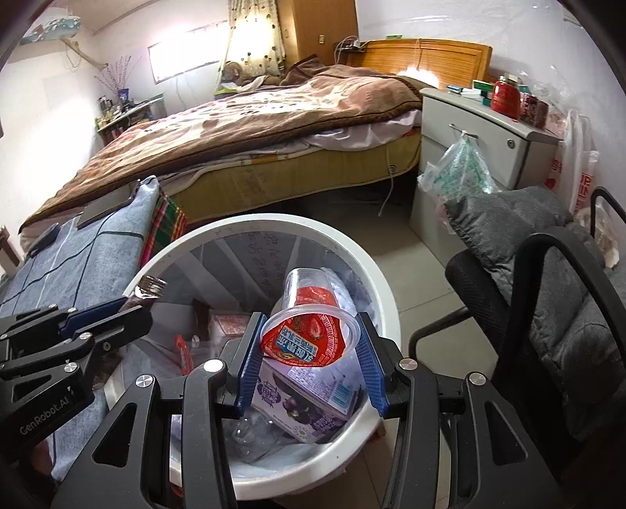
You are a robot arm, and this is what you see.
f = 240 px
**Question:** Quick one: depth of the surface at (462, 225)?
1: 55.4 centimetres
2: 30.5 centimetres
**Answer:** 2

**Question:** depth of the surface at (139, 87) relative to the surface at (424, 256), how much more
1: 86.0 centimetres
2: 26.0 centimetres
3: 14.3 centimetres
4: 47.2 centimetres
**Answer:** 1

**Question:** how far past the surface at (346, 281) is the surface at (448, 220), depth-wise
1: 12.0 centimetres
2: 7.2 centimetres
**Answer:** 1

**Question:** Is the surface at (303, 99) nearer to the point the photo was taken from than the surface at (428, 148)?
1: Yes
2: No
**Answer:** 2

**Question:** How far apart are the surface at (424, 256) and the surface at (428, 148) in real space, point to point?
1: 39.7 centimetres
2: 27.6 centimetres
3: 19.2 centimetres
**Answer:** 1

